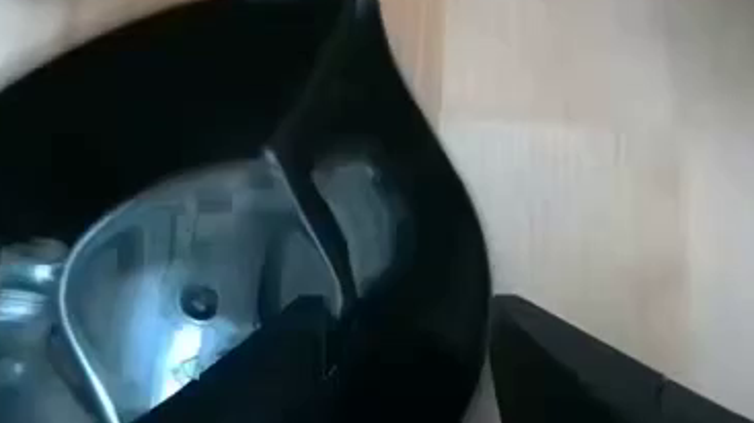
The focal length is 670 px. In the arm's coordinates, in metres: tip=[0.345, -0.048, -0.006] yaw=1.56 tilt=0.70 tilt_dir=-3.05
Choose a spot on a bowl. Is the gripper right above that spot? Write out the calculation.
Bowl: pixel (288, 380)
Spot straight below the gripper: (413, 330)
Error right in the image ≈ -0.015 m
Error up in the image ≈ -0.012 m
Image right, in the arm's axes = (cos(yaw), sin(yaw)) = (cos(1.56), sin(1.56)) = (0.011, 1.000)
Image up, in the arm's axes = (-sin(yaw), cos(yaw)) = (-1.000, 0.011)
Move = error right · image right + error up · image up = -0.015 · (0.011, 1.000) + (-0.012) · (-1.000, 0.011) = (0.012, -0.015) m
New position = tip + move = (0.345, -0.048) + (0.012, -0.015) = (0.357, -0.063) m
Distance to move = √(0.012² + (-0.015)²) = 0.019 m
Lined up (within 0.02 m)? 0.019 < 0.02, so yes
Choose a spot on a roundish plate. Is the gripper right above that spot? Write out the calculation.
Roundish plate: pixel (185, 251)
Spot straight below the gripper: (413, 330)
Error right in the image ≈ -0.039 m
Error up in the image ≈ 0.014 m
Image right, in the arm's axes = (cos(yaw), sin(yaw)) = (cos(1.56), sin(1.56)) = (0.011, 1.000)
Image up, in the arm's axes = (-sin(yaw), cos(yaw)) = (-1.000, 0.011)
Move = error right · image right + error up · image up = -0.039 · (0.011, 1.000) + 0.014 · (-1.000, 0.011) = (-0.014, -0.039) m
New position = tip + move = (0.345, -0.048) + (-0.014, -0.039) = (0.331, -0.087) m
Distance to move = √((-0.014)² + (-0.039)²) = 0.041 m
Lined up (within 0.02 m)? 0.041 ≥ 0.02, so no
